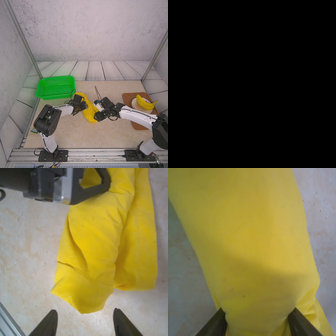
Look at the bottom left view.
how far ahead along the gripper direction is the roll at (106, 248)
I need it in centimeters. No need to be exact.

About 5 cm along the axis.

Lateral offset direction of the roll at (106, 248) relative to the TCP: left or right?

Right, I think.

